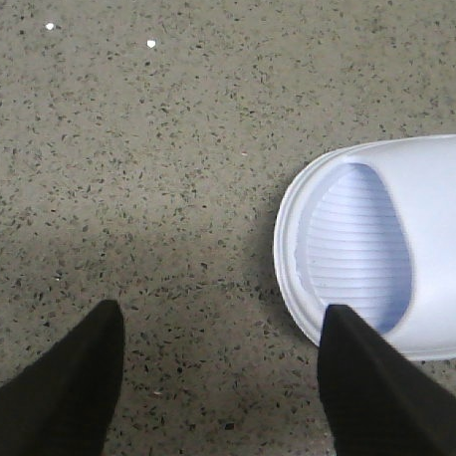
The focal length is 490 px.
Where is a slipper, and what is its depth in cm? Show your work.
Pixel: (417, 232)
Edges: (401, 140), (437, 359)
Size in the image = sqrt((437 - 401)^2 + (359 - 140)^2) = 222 px
Physical size: about 9.2 cm
Distance = focal length * physical size / size in the image = 490 * 9.2 / 222 = 20.3 cm
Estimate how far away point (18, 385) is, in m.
0.076
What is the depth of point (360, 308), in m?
0.195
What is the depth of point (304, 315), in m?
0.186
